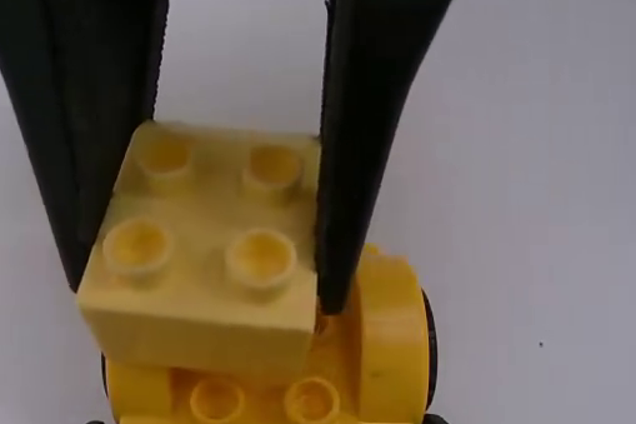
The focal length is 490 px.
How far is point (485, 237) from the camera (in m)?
0.134
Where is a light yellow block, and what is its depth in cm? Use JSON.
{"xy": [161, 308], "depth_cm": 6.9}
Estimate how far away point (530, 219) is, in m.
0.137
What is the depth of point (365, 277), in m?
0.087
